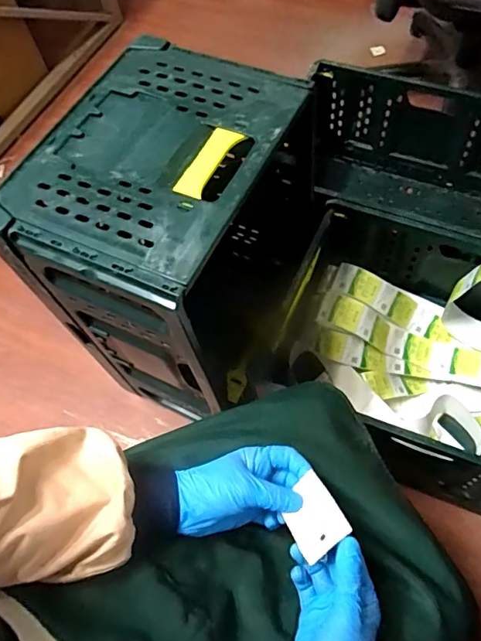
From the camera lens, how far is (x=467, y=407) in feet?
3.28

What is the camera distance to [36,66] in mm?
1564

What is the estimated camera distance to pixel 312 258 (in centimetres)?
90.0

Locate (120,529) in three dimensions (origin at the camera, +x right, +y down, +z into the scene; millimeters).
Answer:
(-96, 167, 407)

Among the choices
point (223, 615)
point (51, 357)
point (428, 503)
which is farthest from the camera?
point (51, 357)

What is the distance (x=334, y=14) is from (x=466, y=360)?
1.33m

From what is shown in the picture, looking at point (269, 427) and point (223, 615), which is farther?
point (269, 427)

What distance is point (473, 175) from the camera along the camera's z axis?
47.06 inches

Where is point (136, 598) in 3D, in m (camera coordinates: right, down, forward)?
(-0.086, 0.231, 0.422)

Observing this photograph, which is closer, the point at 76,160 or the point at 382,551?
the point at 382,551

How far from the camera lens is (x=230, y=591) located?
473 mm

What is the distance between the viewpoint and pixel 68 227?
0.60 meters

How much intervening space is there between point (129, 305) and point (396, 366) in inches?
23.63

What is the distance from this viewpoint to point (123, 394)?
1123 millimetres

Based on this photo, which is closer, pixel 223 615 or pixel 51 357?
pixel 223 615

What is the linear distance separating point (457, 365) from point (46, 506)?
843 millimetres

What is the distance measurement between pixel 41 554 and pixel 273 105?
1.856 feet

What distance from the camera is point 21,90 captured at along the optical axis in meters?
1.55

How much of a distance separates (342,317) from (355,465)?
44.5cm

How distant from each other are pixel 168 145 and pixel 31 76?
119.5 centimetres

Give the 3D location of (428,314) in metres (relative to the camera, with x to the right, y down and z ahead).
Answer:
(0.401, -0.013, 1.027)

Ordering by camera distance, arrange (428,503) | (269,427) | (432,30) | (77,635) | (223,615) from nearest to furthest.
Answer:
1. (77,635)
2. (223,615)
3. (269,427)
4. (428,503)
5. (432,30)

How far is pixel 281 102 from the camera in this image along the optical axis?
0.65m
